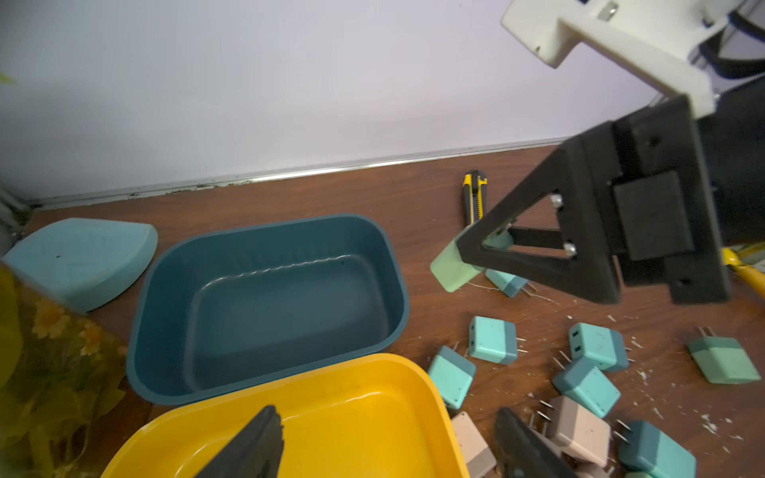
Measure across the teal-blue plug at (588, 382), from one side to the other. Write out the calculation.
Real size ≈ 4.3 cm
Edges: (576, 401), (598, 368)
Size in the image = √((598 − 576)² + (401 − 368)²) = 40 px
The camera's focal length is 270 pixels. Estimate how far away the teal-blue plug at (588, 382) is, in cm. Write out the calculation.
Distance = focal length × real size ÷ size in the image = 270 × 4.3 ÷ 40 = 29.0 cm
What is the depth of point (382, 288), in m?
0.34
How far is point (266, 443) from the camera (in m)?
0.08
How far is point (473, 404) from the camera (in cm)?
27.8
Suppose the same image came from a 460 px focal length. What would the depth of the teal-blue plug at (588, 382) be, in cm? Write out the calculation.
Distance = focal length × real size ÷ size in the image = 460 × 4.3 ÷ 40 = 49.5 cm
